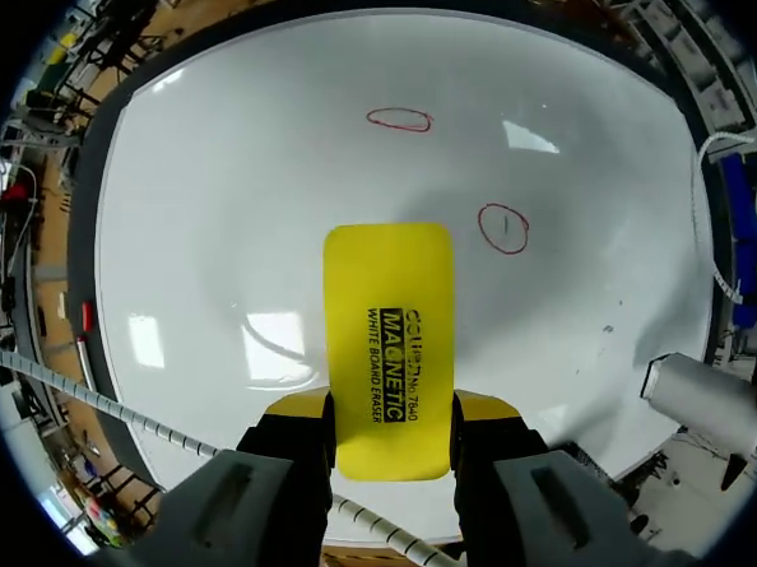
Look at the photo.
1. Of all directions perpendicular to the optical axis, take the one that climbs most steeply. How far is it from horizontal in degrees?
4 degrees.
